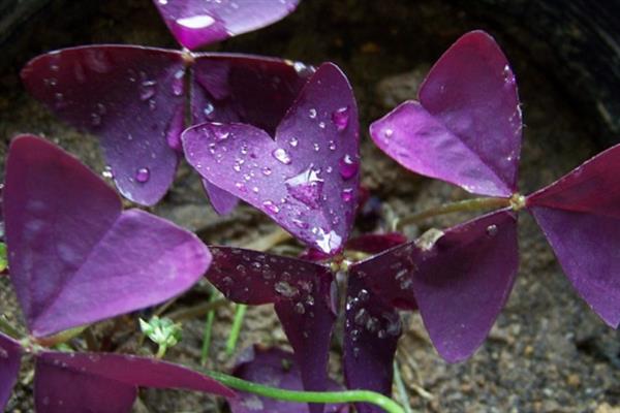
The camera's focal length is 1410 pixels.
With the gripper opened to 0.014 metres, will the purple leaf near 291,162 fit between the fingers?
no
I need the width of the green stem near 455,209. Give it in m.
0.002 metres
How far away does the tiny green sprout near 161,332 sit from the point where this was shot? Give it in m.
0.280 metres
